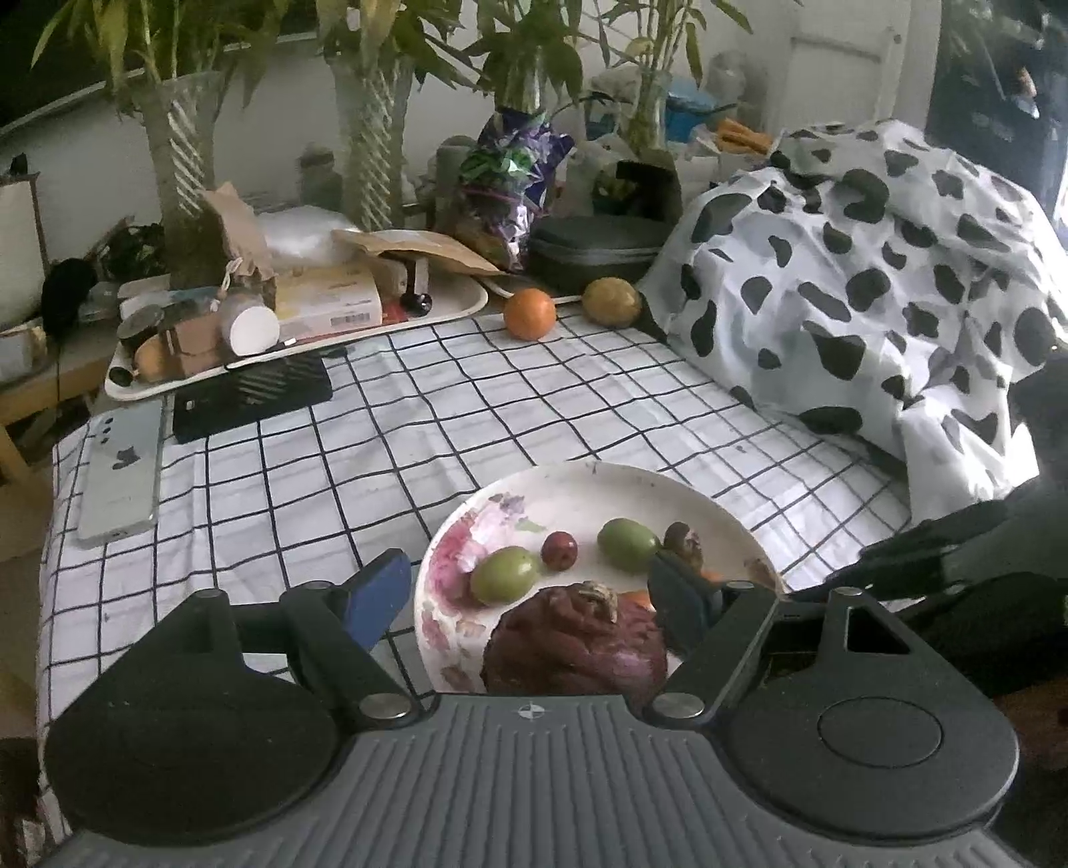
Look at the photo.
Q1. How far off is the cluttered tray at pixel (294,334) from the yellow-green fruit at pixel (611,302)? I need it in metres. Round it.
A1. 0.33 meters

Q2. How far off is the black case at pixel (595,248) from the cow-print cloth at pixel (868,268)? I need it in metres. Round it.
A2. 0.36 meters

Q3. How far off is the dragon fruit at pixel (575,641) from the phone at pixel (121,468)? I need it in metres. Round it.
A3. 0.37 meters

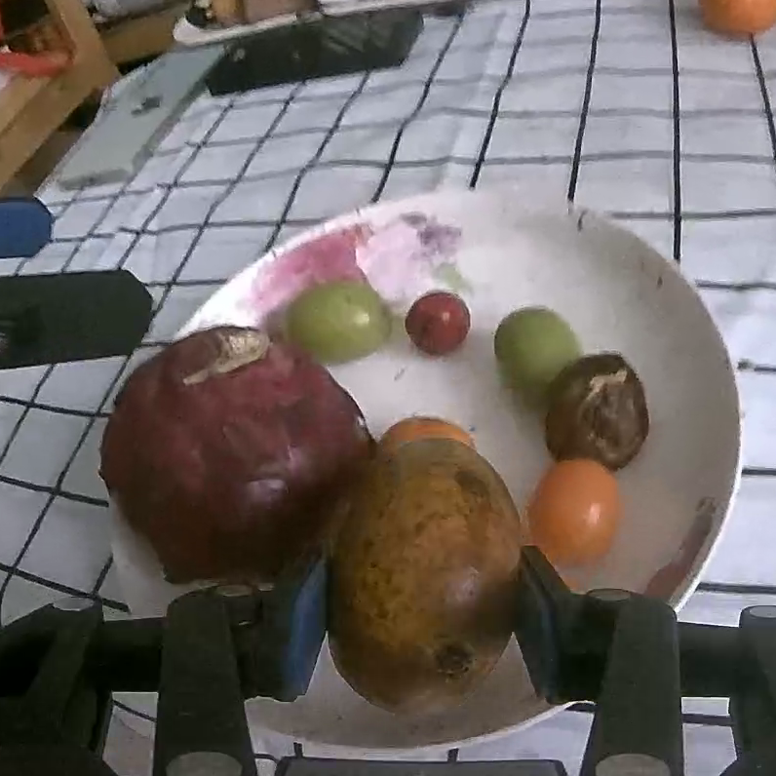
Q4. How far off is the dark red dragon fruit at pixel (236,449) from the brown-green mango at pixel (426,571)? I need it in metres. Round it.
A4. 0.07 meters

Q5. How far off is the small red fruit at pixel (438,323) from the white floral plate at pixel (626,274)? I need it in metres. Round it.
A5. 0.07 meters

